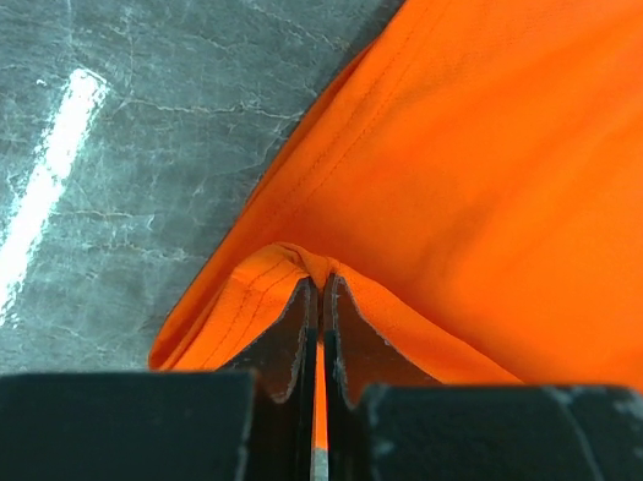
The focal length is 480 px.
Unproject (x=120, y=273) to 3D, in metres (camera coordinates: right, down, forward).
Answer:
(-0.079, 0.013, 0.189)

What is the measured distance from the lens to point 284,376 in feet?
0.25

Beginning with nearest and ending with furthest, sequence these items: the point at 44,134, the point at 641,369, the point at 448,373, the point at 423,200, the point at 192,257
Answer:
1. the point at 44,134
2. the point at 192,257
3. the point at 423,200
4. the point at 448,373
5. the point at 641,369

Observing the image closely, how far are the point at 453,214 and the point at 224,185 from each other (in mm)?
105

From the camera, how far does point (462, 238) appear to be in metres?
0.23

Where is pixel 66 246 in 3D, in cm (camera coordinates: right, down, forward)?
(-9.6, 0.2, 18.1)

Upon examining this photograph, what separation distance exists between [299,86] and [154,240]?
83 millimetres

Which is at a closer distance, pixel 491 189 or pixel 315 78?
pixel 315 78

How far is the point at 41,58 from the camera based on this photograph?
0.16m

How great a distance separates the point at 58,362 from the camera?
19.4cm

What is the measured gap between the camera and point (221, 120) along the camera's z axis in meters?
0.18

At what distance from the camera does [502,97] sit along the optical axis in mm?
206

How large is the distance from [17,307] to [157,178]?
0.07 m

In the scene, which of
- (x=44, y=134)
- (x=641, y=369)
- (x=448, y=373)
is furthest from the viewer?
(x=641, y=369)

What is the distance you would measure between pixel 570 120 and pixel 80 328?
0.23m

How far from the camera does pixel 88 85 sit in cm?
16.6

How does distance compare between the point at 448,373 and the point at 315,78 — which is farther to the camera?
the point at 448,373

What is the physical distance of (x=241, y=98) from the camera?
0.594 feet

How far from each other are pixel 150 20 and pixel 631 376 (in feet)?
1.05

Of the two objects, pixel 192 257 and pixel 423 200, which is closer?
pixel 192 257

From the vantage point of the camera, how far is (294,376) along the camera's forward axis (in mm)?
77

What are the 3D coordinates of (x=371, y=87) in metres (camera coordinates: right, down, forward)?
(0.020, -0.061, 0.191)

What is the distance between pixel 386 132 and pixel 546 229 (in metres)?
0.10
